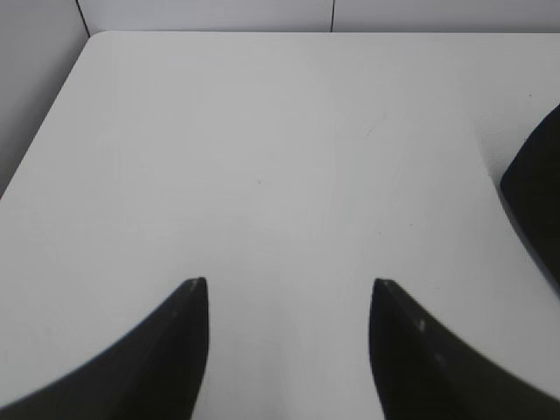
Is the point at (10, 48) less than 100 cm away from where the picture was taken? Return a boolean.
true

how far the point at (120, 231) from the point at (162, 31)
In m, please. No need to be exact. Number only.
0.40

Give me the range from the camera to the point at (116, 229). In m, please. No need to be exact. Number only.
0.43

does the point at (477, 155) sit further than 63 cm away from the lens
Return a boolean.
false

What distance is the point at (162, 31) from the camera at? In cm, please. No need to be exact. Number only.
69

